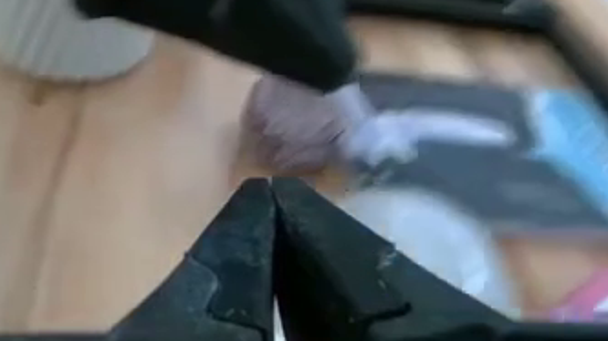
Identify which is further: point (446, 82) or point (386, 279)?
point (446, 82)

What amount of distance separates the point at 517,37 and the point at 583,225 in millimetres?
241

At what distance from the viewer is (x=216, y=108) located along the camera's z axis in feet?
1.283

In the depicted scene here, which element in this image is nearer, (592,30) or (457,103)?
(457,103)

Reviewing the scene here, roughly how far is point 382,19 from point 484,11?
0.307ft

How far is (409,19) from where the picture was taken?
54.0cm

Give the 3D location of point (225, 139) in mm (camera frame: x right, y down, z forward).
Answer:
(-50, -20, 372)

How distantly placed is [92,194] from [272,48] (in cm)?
20.2

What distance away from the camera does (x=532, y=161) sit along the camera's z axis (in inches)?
16.47

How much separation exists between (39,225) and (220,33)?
18.9 centimetres

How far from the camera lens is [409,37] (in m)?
0.517

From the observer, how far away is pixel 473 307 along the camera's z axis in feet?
0.217

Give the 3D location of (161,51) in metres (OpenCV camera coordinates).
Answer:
(-0.105, -0.087, 0.420)

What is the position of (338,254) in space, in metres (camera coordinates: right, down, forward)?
(0.004, 0.010, 0.076)

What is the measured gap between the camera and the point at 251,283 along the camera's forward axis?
0.222ft

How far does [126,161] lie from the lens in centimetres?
33.6

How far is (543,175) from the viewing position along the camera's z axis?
409 millimetres

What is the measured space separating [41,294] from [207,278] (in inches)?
9.06

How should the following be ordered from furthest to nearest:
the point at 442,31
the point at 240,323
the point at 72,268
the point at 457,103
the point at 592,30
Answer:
the point at 592,30 > the point at 442,31 > the point at 457,103 > the point at 72,268 > the point at 240,323

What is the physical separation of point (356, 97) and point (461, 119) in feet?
0.246

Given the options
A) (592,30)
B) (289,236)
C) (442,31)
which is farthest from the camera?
(592,30)

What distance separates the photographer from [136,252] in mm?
295

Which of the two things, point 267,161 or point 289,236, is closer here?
point 289,236
